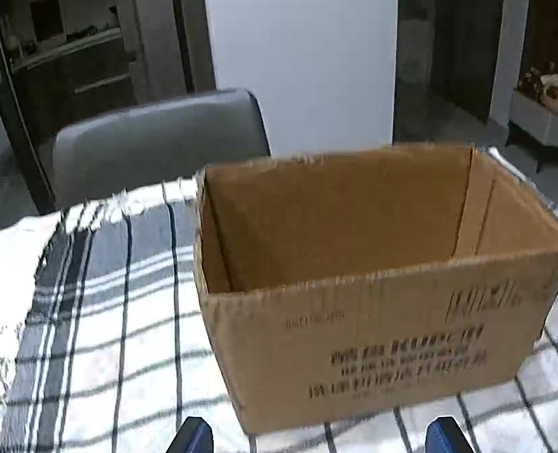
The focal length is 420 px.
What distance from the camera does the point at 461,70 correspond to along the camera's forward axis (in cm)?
282.5

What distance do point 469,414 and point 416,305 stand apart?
14.4 centimetres

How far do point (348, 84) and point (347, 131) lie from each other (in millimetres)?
181

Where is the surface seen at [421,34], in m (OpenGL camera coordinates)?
(1.110, 1.657, -3.092)

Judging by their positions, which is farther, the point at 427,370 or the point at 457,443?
the point at 427,370

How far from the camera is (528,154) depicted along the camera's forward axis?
7.275 feet

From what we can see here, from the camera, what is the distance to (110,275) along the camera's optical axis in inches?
18.69

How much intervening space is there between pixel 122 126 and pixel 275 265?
1.429 feet

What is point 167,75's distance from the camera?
1401 millimetres

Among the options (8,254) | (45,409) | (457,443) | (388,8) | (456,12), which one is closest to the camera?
(457,443)

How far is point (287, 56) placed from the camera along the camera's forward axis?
1.282 m

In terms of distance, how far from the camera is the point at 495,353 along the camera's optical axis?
0.265 m

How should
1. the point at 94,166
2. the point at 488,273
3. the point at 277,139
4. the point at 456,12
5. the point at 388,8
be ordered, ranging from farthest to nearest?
the point at 456,12 → the point at 277,139 → the point at 388,8 → the point at 94,166 → the point at 488,273

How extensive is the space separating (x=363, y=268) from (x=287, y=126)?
43.55 inches

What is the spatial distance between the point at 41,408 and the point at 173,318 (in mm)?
165

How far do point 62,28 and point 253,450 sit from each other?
3850mm

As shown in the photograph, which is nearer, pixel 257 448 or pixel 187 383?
pixel 257 448

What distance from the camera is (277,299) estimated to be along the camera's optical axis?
0.670 feet

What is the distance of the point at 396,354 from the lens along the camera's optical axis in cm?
24.5

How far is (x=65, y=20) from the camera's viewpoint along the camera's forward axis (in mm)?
2980

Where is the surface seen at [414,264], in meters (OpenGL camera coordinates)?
(0.133, -0.036, -0.398)

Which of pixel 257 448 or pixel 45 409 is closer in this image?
pixel 257 448

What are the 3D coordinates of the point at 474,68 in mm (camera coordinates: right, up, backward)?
(1345, 1211, -2643)
